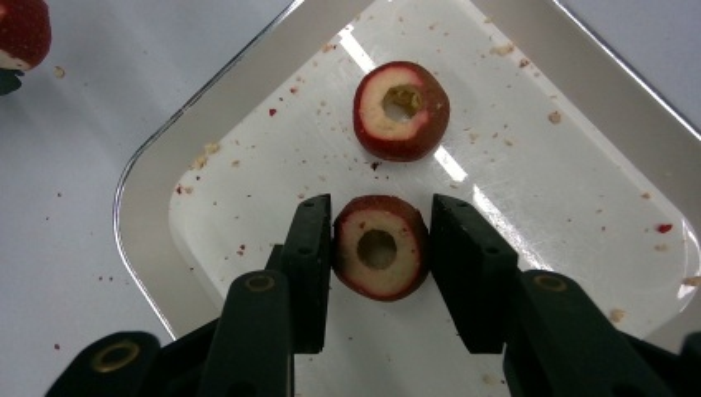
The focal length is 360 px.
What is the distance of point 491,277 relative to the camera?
67 mm

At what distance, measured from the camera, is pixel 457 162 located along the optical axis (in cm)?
11.5

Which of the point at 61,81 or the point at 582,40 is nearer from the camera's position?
the point at 582,40

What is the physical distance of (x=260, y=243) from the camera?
0.126m

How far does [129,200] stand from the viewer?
12.2 centimetres

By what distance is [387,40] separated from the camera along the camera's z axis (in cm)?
12.2

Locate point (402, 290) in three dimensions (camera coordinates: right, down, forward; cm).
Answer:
(1.2, 2.1, 8.2)

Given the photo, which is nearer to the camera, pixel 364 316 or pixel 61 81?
pixel 364 316

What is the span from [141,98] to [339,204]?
0.304 ft

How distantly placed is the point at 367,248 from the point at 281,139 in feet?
0.197

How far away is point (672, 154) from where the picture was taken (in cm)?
9.5

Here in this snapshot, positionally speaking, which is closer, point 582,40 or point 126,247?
point 582,40

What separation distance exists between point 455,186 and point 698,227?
66 mm

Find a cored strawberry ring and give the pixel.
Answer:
[381,247]

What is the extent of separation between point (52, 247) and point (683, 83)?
232 millimetres

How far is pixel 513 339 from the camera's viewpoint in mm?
66

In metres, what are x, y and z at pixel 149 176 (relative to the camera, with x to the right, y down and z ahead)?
(-0.069, -0.008, 0.124)

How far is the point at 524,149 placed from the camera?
0.111 m
